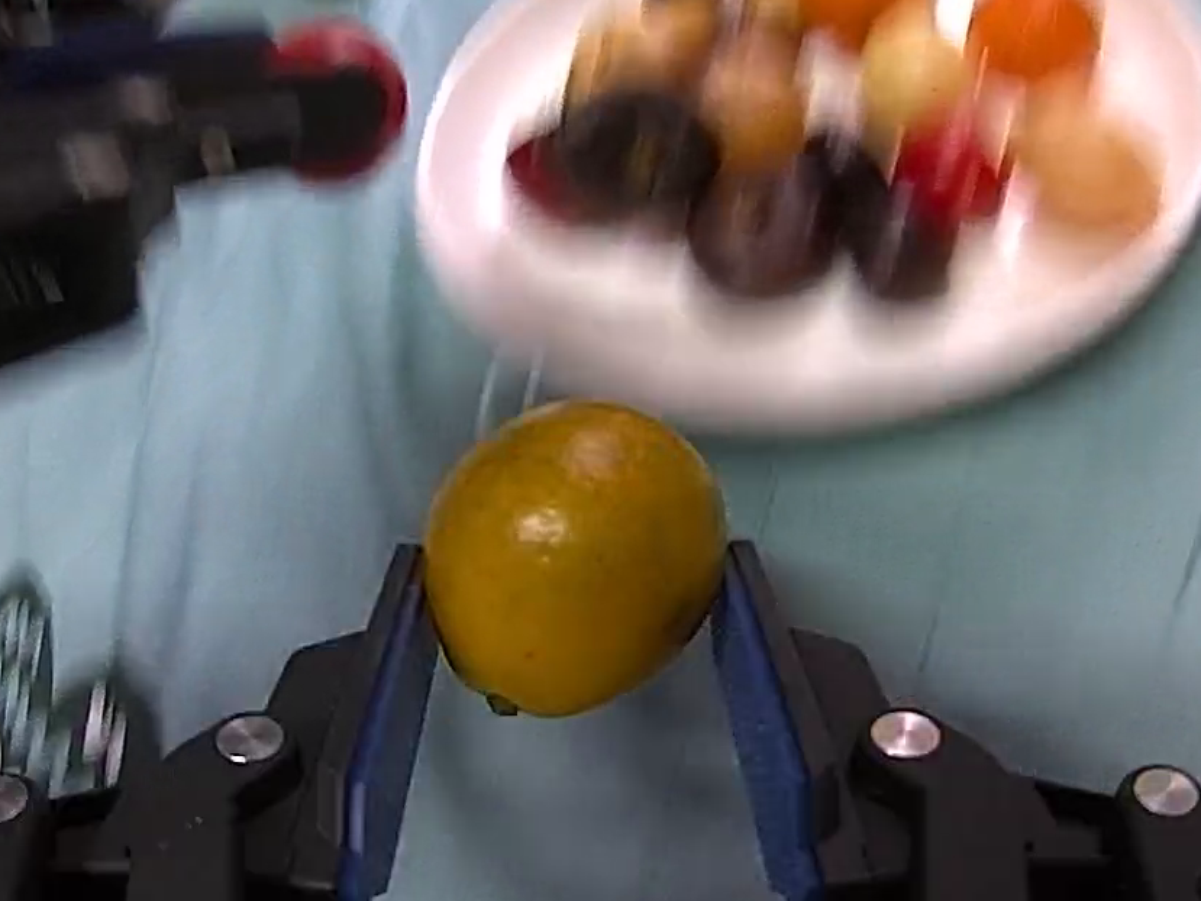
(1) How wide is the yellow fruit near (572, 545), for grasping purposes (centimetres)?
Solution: 3.9
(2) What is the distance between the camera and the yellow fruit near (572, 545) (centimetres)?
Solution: 10.1
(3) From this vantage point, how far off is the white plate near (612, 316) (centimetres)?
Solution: 25.1
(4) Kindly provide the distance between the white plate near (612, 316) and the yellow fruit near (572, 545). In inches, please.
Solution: 6.1
